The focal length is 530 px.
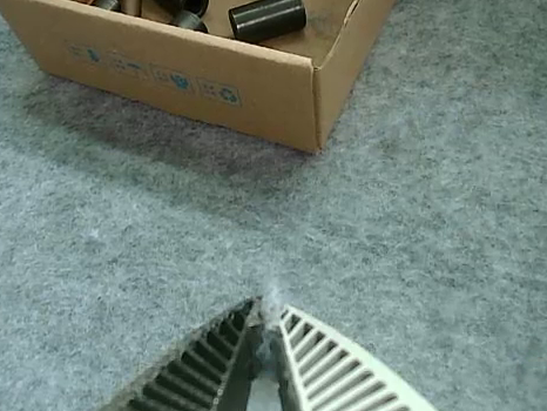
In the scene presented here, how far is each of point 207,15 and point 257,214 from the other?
0.397ft

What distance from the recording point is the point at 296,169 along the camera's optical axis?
0.750ft

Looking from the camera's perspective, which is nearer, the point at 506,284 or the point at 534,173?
the point at 506,284

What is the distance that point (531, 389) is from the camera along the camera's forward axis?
0.17 m

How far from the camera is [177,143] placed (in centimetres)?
24.2

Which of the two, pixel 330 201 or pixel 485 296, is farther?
pixel 330 201

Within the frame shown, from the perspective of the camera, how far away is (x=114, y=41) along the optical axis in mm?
225

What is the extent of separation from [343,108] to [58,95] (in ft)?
0.45

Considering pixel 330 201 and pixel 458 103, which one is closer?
pixel 330 201

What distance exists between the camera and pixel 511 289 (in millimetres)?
194

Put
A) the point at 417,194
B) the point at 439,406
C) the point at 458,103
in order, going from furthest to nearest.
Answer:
the point at 458,103, the point at 417,194, the point at 439,406

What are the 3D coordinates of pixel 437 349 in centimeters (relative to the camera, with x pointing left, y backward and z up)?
(-5.8, -18.4, -5.0)

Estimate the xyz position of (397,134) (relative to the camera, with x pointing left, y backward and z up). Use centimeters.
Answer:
(-5.5, -23.5, 3.1)

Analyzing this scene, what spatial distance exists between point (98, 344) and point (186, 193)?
70 mm

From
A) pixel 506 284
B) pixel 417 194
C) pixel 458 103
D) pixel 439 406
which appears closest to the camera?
pixel 439 406

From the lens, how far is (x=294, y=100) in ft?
0.68

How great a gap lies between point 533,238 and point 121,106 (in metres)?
0.19

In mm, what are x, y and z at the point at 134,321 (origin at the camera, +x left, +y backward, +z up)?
(52, -199, -43)

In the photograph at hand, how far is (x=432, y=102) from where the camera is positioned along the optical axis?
24.3cm

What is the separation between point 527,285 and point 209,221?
4.91 inches

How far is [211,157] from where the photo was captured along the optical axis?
9.28 inches

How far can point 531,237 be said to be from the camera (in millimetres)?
204
